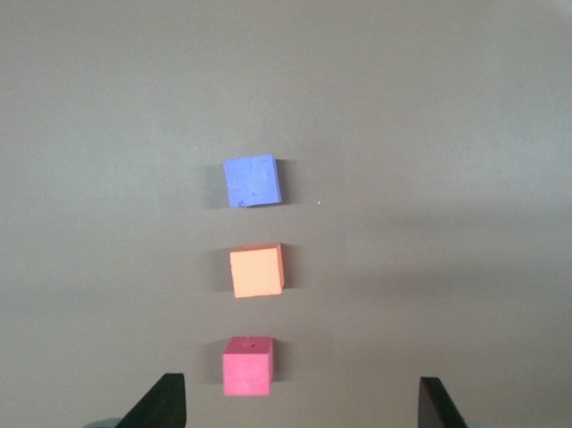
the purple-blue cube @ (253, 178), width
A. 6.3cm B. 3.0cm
A
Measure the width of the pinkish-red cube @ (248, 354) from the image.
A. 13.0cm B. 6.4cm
B
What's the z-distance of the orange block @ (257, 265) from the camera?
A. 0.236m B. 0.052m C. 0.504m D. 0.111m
C
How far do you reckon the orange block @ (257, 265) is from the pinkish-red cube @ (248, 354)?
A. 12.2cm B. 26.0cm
A
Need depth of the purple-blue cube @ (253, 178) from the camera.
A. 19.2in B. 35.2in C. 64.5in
A
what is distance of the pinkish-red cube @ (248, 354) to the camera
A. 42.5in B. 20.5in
B
